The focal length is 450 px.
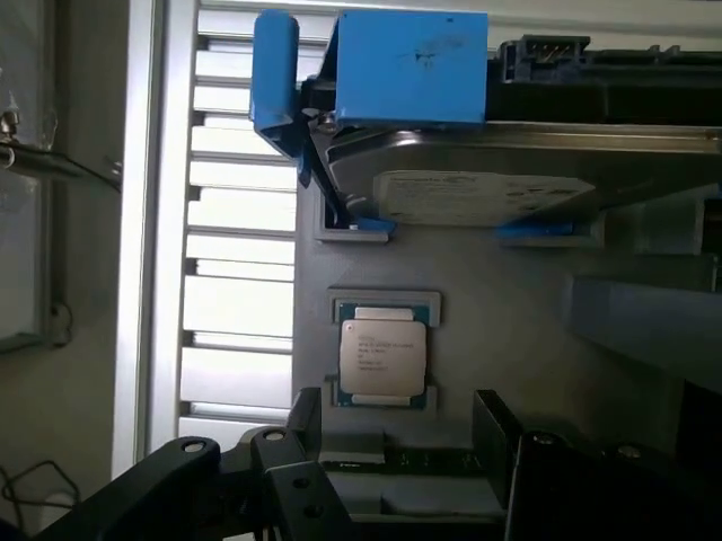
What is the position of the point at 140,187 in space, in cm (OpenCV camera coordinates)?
(-11.9, -4.8, 23.8)

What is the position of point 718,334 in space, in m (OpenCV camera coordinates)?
(0.101, 0.016, 0.123)

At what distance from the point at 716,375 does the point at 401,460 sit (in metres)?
0.142

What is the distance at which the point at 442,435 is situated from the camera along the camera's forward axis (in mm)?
234

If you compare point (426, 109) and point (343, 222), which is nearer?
point (426, 109)

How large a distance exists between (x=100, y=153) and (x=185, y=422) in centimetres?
101.8

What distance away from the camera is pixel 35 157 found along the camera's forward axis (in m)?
0.420

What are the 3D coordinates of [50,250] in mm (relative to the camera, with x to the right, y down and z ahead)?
(-720, -58, 1021)

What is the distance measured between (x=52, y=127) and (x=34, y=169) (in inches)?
26.62

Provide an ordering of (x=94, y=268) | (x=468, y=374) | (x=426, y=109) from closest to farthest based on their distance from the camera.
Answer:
(x=426, y=109), (x=468, y=374), (x=94, y=268)

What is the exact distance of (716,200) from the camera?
0.619ft

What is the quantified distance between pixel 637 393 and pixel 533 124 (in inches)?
8.06

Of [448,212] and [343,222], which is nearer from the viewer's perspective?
[448,212]

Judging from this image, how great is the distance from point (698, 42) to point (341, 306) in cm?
23.0

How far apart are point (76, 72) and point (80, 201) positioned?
302 mm

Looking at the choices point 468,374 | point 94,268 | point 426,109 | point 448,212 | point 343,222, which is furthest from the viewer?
point 94,268

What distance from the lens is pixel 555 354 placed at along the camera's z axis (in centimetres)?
23.0

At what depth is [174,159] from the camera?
0.787 ft

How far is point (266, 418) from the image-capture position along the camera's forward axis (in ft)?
0.800

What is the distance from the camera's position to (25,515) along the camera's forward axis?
1.111m

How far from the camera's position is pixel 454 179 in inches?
4.60

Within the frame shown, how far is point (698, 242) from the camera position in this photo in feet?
0.625
